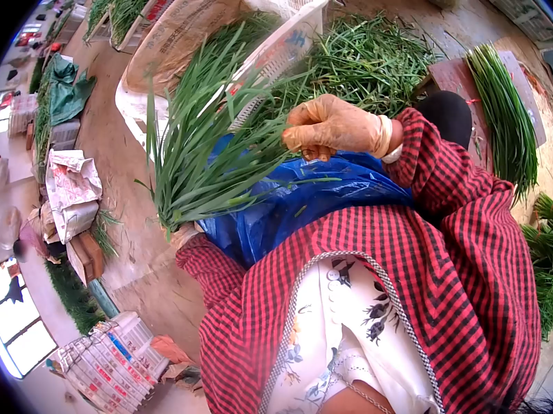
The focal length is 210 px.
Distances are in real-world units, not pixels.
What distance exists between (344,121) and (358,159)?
231mm

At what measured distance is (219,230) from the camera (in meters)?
0.411

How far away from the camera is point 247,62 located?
399mm

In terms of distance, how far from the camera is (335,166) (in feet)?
1.414

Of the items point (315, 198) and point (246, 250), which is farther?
point (246, 250)

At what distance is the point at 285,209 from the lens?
40.6 cm

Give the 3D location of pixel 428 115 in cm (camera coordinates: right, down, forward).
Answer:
(28.7, -18.0, 30.1)

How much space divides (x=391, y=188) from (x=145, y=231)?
129.4cm

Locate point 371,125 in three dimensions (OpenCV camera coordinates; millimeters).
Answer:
(100, -88, 198)

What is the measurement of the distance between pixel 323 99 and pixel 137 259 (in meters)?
1.535

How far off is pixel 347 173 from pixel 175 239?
39.9cm

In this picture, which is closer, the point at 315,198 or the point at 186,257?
the point at 315,198

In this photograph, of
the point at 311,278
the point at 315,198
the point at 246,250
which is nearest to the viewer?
the point at 311,278

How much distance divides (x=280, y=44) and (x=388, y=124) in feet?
1.370

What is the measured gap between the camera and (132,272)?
1294mm

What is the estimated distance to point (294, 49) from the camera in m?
0.499

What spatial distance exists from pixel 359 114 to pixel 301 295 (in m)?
0.205

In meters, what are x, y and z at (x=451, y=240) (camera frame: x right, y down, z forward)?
(0.186, 0.036, 0.168)

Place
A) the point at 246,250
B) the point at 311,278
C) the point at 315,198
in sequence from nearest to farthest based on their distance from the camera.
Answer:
1. the point at 311,278
2. the point at 315,198
3. the point at 246,250

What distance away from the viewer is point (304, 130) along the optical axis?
0.223m

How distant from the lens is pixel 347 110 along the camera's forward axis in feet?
0.673

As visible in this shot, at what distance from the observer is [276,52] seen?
0.453 meters
